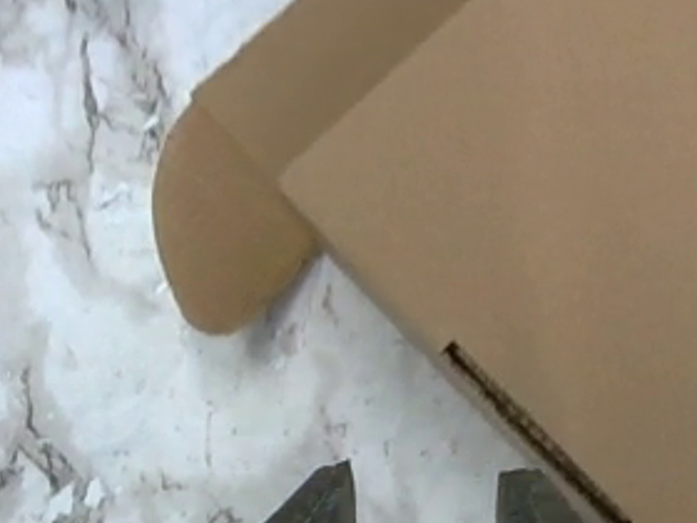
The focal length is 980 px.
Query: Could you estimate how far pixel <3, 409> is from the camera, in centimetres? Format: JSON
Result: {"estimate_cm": 31.6}
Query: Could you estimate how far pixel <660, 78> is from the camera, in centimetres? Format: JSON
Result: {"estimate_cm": 23.9}
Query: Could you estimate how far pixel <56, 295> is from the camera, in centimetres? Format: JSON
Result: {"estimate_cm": 32.3}
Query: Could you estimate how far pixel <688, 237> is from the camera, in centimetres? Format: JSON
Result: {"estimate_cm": 22.8}
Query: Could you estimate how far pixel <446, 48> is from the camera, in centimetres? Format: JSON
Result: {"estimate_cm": 25.1}
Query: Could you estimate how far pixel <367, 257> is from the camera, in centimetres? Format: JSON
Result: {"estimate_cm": 24.1}
